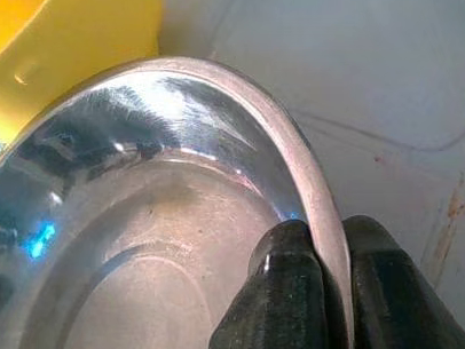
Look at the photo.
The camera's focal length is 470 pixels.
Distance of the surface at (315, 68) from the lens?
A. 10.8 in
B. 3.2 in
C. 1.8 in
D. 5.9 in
D. 5.9 in
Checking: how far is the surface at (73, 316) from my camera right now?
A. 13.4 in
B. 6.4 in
B. 6.4 in
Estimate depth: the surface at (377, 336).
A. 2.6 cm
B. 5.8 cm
B. 5.8 cm
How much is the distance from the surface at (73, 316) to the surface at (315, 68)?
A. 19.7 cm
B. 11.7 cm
B. 11.7 cm
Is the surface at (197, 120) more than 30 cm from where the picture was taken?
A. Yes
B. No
B. No
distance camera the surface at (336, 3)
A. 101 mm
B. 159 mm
B. 159 mm
